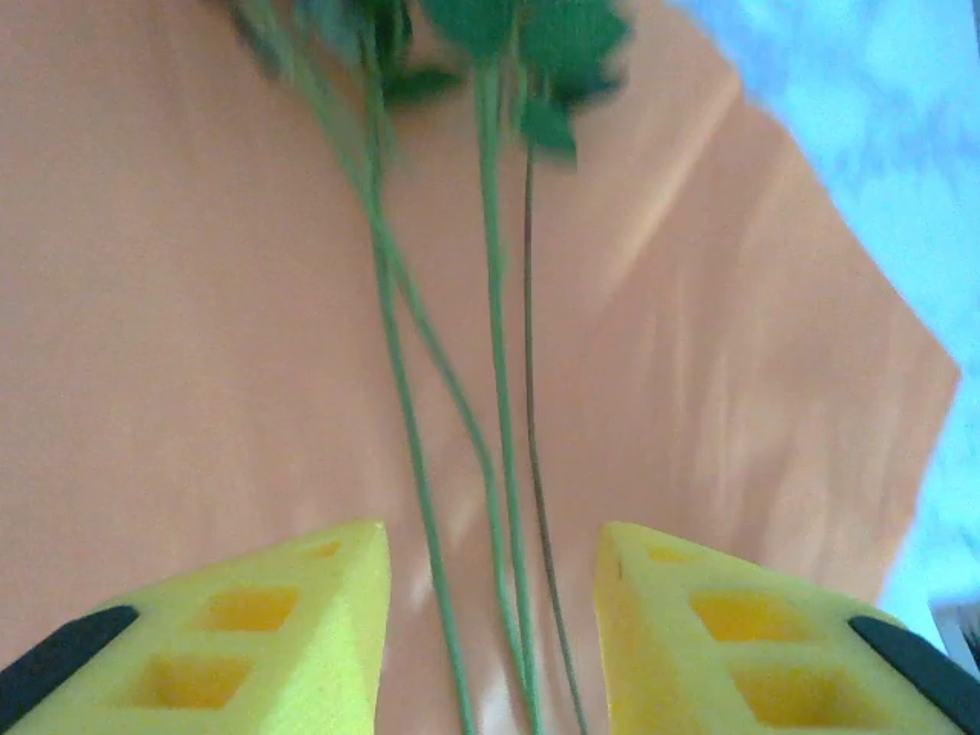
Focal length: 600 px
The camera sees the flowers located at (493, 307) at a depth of 11.2 inches.
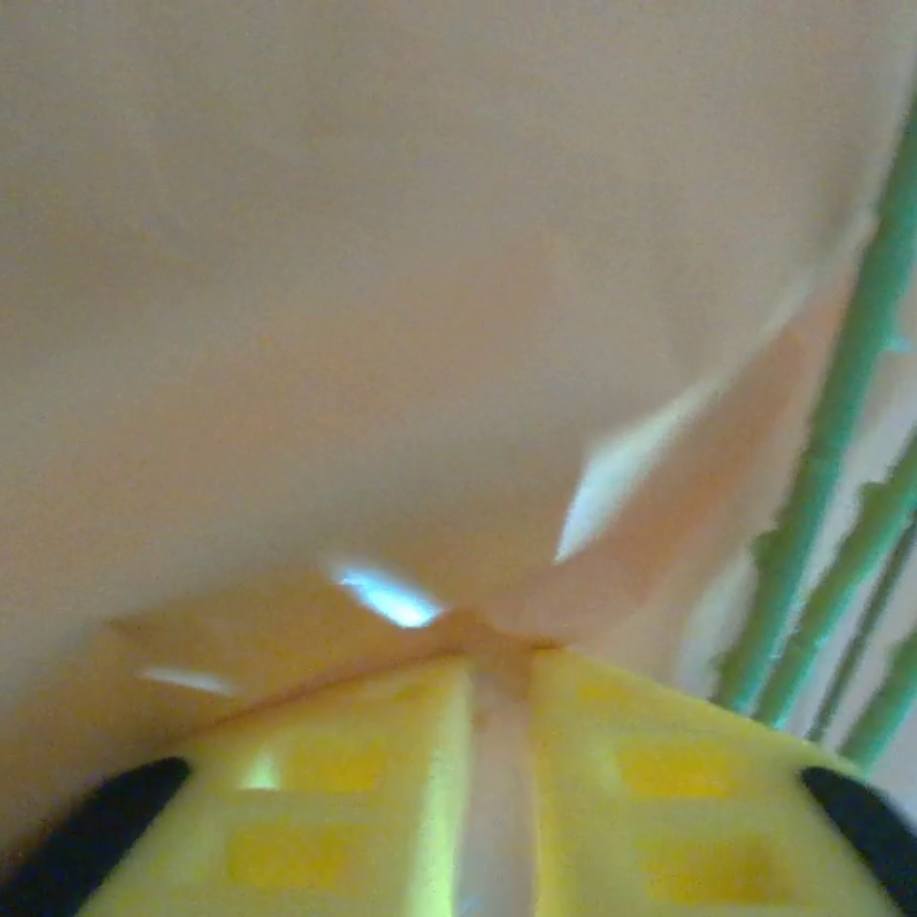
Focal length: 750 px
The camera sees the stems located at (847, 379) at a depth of 4.6 inches.
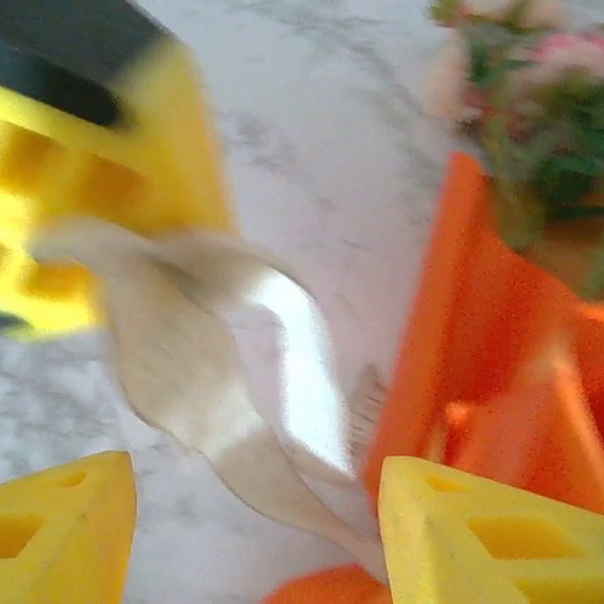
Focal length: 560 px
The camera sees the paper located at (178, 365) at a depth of 3.8 inches.
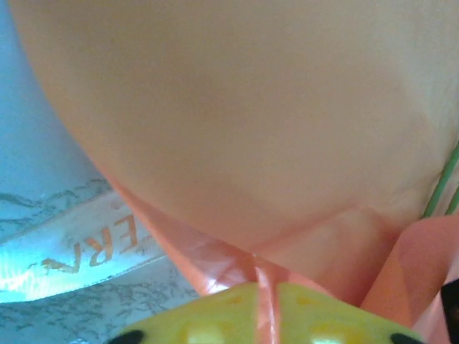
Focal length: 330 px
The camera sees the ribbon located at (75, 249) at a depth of 3.2 inches.
